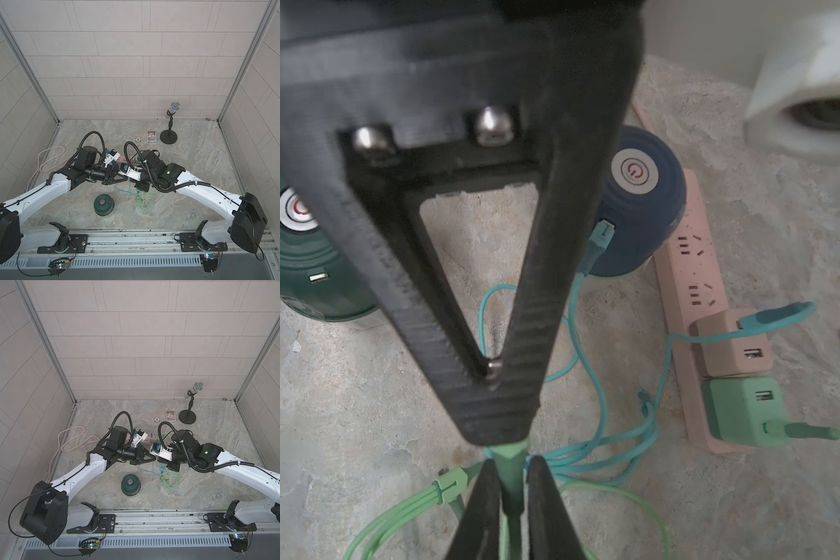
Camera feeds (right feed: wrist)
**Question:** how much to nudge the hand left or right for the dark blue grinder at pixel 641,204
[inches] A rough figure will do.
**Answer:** For the dark blue grinder at pixel 641,204: 3 in right.

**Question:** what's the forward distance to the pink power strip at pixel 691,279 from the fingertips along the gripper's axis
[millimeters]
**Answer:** About 194 mm along the axis.

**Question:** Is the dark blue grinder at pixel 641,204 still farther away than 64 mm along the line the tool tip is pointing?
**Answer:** Yep.

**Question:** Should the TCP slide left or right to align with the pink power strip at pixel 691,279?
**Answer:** Right, as far as I can tell.

